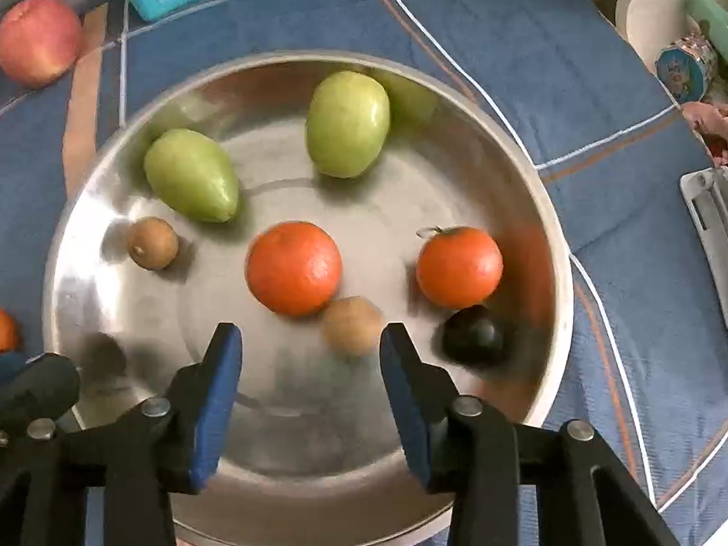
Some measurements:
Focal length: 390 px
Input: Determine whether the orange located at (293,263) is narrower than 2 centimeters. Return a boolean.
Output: False
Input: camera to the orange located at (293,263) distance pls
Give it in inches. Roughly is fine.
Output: 6 inches
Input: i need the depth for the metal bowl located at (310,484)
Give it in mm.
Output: 138 millimeters
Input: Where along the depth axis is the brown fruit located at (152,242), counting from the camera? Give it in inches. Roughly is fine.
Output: 6 inches
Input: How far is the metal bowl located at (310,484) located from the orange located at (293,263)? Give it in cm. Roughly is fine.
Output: 9 centimeters
